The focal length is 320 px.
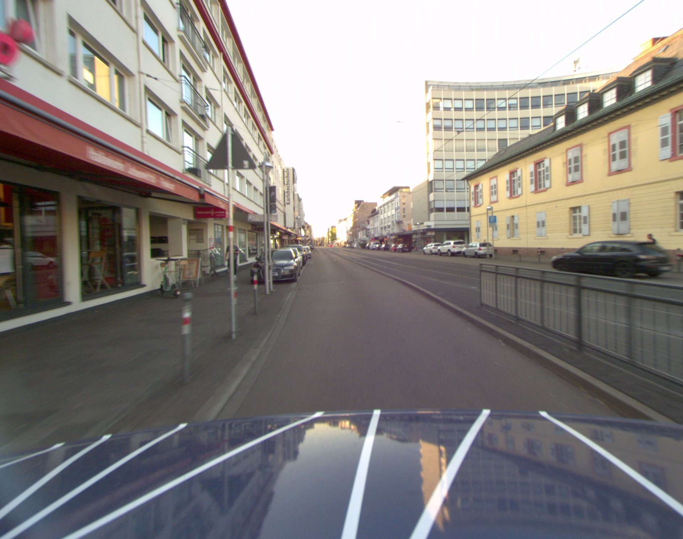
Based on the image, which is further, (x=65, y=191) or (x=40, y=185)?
(x=65, y=191)

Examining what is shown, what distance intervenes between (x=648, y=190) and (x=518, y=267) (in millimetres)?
7789

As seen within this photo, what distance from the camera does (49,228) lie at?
7395 mm

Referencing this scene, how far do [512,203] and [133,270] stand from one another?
28.6 metres

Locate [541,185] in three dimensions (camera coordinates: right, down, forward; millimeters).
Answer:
(16660, -6944, 24513)

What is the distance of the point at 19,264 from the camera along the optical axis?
6.58 m

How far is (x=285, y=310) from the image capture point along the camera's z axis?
28.4ft

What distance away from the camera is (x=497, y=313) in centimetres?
568

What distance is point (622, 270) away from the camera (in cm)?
1084

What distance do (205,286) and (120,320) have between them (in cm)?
606

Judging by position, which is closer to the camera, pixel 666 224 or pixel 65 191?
pixel 65 191

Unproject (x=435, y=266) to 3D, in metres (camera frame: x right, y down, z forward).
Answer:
(6.04, -0.19, 19.73)

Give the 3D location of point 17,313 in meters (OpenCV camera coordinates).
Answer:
(-5.80, 0.77, 6.67)

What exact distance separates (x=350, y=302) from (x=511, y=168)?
85.6 feet

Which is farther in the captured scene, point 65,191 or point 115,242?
point 115,242

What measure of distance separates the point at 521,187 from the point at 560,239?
641cm

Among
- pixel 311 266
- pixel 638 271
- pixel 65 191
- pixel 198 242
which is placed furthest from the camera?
pixel 311 266

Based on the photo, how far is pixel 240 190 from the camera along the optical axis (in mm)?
24272

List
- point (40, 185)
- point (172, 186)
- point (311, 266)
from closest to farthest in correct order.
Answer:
point (172, 186)
point (40, 185)
point (311, 266)

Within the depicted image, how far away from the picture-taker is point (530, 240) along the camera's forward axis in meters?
25.7

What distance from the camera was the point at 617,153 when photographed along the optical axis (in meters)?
16.9

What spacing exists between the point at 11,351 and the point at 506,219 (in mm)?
31895

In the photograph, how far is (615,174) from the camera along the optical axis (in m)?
17.3
